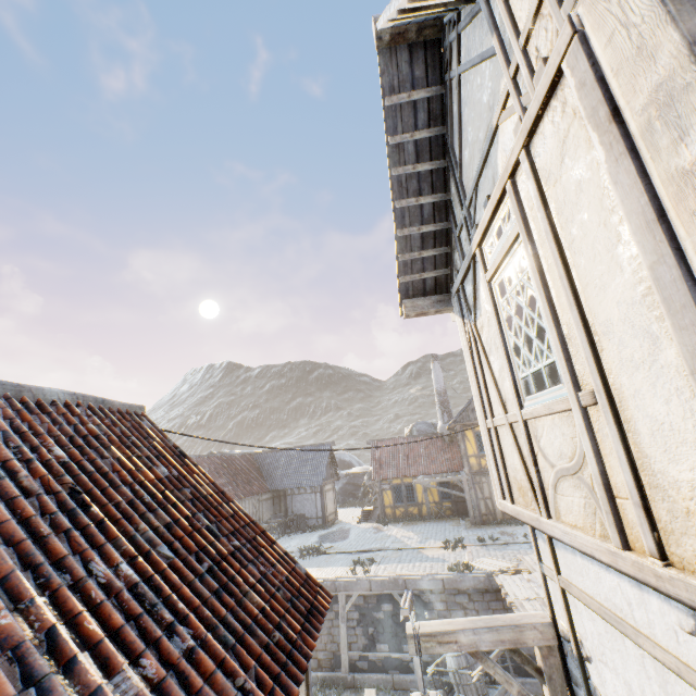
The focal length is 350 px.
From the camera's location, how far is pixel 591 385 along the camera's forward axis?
2.22 m

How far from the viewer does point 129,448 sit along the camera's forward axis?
460cm

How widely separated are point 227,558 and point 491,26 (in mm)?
5902

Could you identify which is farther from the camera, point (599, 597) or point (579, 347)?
point (599, 597)

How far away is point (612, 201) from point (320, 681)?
1760 cm

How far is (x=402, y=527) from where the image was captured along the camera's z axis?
22.6 meters

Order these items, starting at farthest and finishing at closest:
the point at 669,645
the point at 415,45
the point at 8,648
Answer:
the point at 415,45, the point at 669,645, the point at 8,648

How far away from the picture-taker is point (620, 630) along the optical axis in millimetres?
2529

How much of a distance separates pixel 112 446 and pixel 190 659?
106 inches

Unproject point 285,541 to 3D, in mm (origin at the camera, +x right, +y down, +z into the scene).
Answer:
(-4091, 12628, 22766)

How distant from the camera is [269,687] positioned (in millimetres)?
2791

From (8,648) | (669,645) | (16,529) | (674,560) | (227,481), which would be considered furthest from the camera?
(227,481)

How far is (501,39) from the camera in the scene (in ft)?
9.72

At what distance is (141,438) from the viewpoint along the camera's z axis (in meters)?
5.04

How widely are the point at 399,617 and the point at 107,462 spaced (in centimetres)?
1384

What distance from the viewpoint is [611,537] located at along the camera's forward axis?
215 centimetres

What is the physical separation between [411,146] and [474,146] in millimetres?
1231

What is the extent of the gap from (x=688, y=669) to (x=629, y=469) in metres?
1.19

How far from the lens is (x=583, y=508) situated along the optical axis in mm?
2500

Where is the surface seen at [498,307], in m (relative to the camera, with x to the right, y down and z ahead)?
(1.54, -0.42, 3.56)

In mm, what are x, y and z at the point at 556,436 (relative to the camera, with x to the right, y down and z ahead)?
(1645, 700, 2748)

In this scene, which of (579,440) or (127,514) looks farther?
(127,514)
